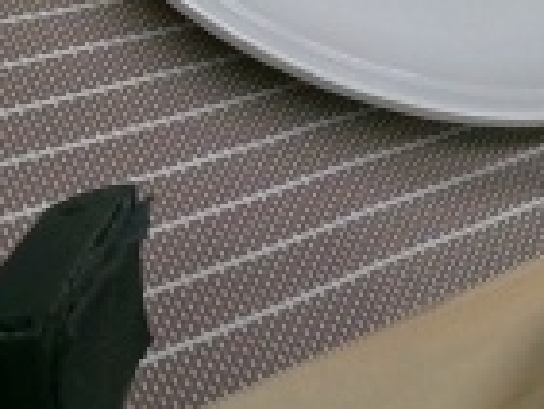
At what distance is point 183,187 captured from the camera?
18.2 centimetres

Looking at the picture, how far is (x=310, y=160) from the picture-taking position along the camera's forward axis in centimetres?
19.4

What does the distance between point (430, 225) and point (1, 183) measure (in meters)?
0.094

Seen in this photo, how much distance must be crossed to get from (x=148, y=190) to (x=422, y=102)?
0.064 m

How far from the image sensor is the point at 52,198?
173mm

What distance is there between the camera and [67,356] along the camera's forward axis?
0.245 ft

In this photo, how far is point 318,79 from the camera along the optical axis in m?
0.184

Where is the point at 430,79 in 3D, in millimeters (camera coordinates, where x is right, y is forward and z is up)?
(39, 205, 31)

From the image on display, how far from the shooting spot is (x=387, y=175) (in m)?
0.197

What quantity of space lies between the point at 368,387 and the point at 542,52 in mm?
112

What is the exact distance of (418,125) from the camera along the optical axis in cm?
20.9

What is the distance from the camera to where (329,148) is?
198mm

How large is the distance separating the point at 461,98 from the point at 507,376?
6.5 centimetres

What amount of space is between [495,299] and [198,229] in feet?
0.222

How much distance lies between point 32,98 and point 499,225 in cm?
11.1

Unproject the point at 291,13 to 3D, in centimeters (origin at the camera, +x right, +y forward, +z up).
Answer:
(0.5, 21.3, 4.9)

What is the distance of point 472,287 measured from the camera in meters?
0.186

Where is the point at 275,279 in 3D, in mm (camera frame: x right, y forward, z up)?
(1, 175, -16)
